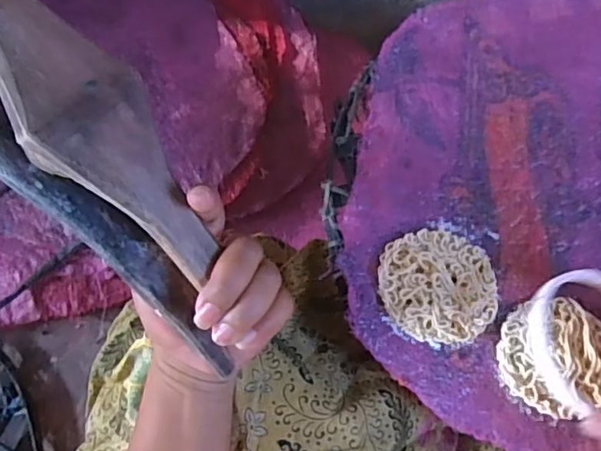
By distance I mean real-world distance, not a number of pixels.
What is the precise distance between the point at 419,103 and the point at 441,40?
0.055m

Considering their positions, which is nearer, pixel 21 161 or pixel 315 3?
pixel 21 161

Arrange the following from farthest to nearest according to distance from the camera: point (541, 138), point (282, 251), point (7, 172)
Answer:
point (282, 251) → point (541, 138) → point (7, 172)

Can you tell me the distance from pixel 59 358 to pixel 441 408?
400mm

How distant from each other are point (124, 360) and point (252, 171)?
0.910 feet

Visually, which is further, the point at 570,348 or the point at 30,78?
the point at 570,348

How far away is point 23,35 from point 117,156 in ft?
0.205

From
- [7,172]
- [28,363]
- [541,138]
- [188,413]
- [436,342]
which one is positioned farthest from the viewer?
[28,363]

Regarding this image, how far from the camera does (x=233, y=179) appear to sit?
23.43 inches

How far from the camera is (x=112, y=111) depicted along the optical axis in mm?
265

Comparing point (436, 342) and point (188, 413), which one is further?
point (436, 342)

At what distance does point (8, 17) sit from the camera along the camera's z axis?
24.6 cm

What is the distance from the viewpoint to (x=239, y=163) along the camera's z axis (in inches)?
23.55

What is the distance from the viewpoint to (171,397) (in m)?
0.334

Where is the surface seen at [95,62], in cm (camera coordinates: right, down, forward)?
(-9.4, -7.4, 26.3)

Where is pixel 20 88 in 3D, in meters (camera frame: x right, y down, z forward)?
(-0.120, -0.058, 0.244)

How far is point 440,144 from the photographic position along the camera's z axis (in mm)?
419

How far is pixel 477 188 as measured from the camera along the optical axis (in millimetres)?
409

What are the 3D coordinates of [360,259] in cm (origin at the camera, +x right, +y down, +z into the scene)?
(4.0, 2.4, 38.6)

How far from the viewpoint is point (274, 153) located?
620 millimetres

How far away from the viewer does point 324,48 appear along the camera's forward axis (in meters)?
0.662

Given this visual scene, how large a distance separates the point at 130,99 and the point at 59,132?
38 mm

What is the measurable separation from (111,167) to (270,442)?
200mm
